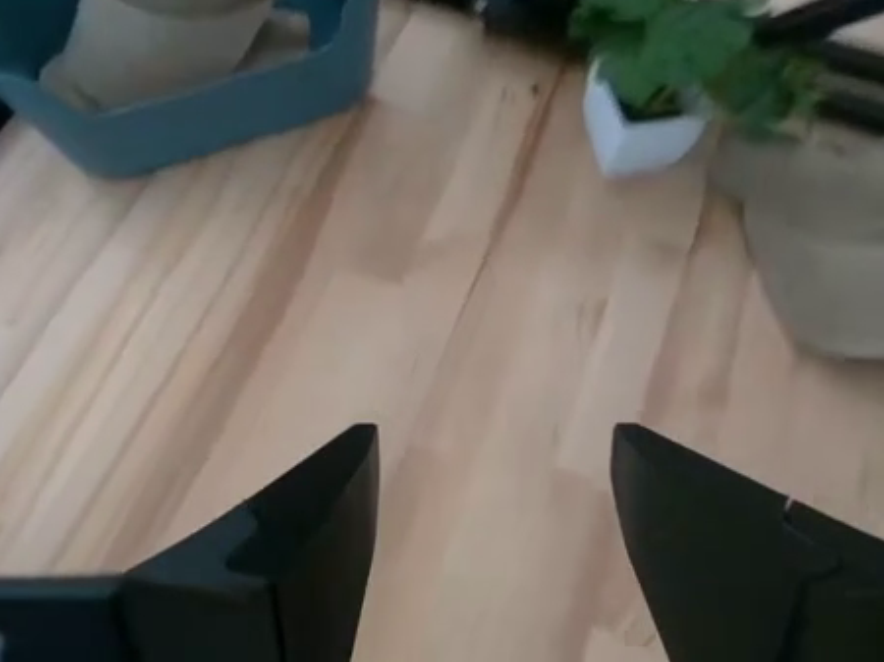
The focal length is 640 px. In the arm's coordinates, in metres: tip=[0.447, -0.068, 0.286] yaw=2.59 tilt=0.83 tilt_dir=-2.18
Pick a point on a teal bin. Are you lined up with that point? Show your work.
Teal bin: pixel (142, 136)
Where the gripper would land if it went straight down: (430, 612)
Offset right in the image ≈ -0.206 m
Offset up in the image ≈ 0.299 m
Image right, in the arm's axes = (cos(yaw), sin(yaw)) = (cos(2.59), sin(2.59)) = (-0.852, 0.524)
Image up, in the arm's axes = (-sin(yaw), cos(yaw)) = (-0.524, -0.852)
Move = offset right * image right + offset up * image up = -0.206 * (-0.852, 0.524) + 0.299 * (-0.524, -0.852) = (0.019, -0.363) m
New position = tip + move = (0.447, -0.068) + (0.019, -0.363) = (0.466, -0.431) m
Length of the move = sqrt(0.019^2 + (-0.363)^2) = 0.363 m
Lined up (within 0.02 m)? 0.363 >= 0.02, so no
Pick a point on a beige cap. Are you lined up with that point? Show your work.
Beige cap: pixel (853, 213)
Where the gripper would land if it went straight down: (430, 612)
Offset right in the image ≈ 0.280 m
Offset up in the image ≈ 0.244 m
Image right, in the arm's axes = (cos(yaw), sin(yaw)) = (cos(2.59), sin(2.59)) = (-0.852, 0.524)
Image up, in the arm's axes = (-sin(yaw), cos(yaw)) = (-0.524, -0.852)
Move = offset right * image right + offset up * image up = 0.280 * (-0.852, 0.524) + 0.244 * (-0.524, -0.852) = (-0.366, -0.061) m
New position = tip + move = (0.447, -0.068) + (-0.366, -0.061) = (0.081, -0.129) m
Length of the move = sqrt((-0.366)^2 + (-0.061)^2) = 0.371 m
Lined up (within 0.02 m)? 0.371 >= 0.02, so no
